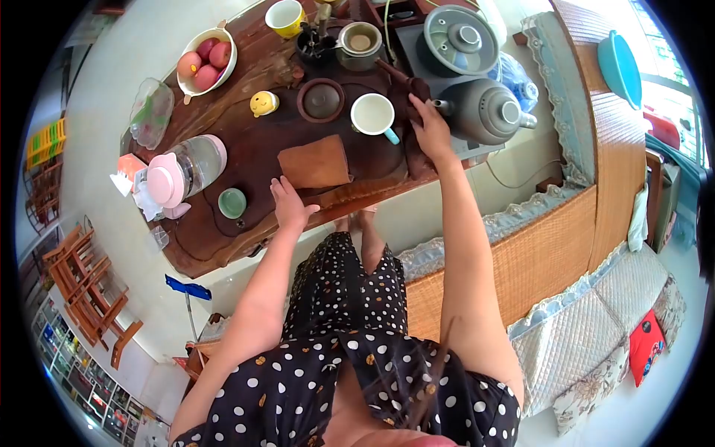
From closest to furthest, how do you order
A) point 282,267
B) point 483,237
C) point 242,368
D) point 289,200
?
point 242,368 < point 483,237 < point 282,267 < point 289,200

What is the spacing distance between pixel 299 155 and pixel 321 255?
1.157 feet

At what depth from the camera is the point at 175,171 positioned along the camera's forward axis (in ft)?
0.998

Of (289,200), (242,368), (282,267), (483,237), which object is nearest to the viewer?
(242,368)

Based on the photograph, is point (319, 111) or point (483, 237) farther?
point (319, 111)

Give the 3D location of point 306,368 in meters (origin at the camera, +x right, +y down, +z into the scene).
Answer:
(-0.065, 0.158, 0.213)

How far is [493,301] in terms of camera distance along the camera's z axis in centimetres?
25.6

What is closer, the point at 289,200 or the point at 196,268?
the point at 289,200

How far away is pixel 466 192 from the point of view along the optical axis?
0.359 meters

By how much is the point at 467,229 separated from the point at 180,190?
511 millimetres

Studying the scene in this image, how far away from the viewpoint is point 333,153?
1.629 feet

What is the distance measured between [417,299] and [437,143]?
2.000ft

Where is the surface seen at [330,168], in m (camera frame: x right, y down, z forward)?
(-0.078, -0.132, 0.503)

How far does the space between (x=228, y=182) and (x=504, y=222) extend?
1.080 metres

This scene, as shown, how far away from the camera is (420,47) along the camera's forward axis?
0.406 m

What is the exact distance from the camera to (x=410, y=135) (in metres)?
0.496

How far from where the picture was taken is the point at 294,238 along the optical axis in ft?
1.467

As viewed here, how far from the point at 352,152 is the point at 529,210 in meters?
0.838

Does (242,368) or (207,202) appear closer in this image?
(242,368)

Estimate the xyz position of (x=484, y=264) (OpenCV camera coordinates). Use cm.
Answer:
(17.4, 5.5, 29.8)

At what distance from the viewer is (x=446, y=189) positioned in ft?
1.249

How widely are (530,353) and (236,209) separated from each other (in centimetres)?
140.4

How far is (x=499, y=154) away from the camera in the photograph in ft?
3.133
